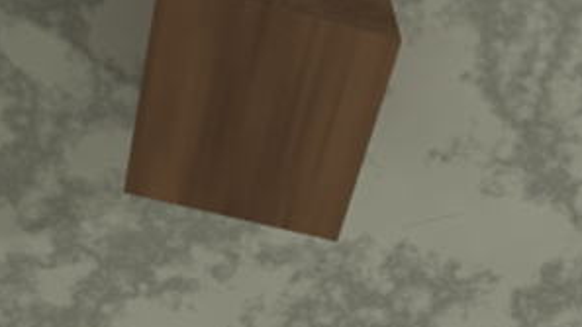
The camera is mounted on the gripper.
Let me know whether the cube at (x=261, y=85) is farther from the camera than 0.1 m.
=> yes
